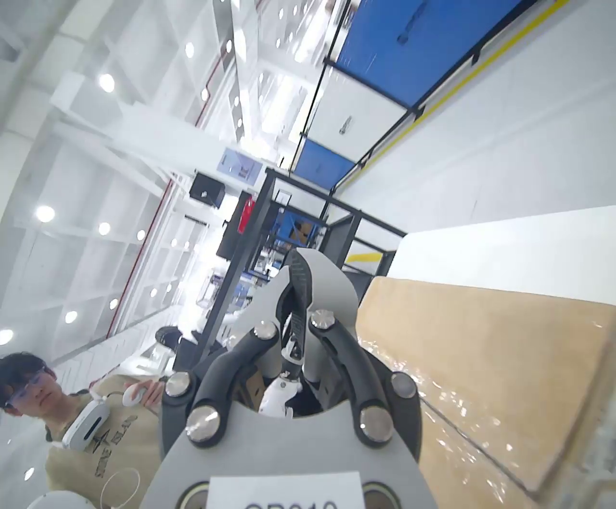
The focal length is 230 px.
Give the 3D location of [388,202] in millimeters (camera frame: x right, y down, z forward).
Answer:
(880, -522, 2437)

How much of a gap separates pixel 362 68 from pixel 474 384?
2.870m

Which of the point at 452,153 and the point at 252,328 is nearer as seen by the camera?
the point at 252,328

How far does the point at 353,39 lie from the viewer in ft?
6.495

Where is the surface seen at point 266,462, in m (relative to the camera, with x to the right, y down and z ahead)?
(-0.008, 0.046, 0.050)

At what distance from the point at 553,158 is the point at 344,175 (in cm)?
347.6

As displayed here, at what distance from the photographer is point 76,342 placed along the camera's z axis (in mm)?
4001

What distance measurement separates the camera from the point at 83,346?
4.142 m

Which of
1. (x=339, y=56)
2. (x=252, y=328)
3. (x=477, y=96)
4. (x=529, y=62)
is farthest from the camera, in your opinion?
(x=339, y=56)

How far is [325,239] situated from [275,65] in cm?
476.3

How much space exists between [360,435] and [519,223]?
0.469m

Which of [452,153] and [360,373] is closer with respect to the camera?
[360,373]

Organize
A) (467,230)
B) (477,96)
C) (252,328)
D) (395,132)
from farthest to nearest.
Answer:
1. (395,132)
2. (477,96)
3. (467,230)
4. (252,328)

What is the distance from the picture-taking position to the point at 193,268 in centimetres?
555.1

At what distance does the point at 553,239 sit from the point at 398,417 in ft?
1.340

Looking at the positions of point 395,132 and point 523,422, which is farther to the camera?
point 395,132

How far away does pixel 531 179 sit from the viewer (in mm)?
1031

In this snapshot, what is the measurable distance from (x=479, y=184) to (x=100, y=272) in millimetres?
5747

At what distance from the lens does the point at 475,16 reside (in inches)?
57.98

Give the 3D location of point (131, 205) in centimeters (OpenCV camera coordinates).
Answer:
(-348.7, -95.9, 454.4)

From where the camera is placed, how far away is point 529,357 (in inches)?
6.16

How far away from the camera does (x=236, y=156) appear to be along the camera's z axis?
4.037 m

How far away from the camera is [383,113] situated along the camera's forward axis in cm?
269.7
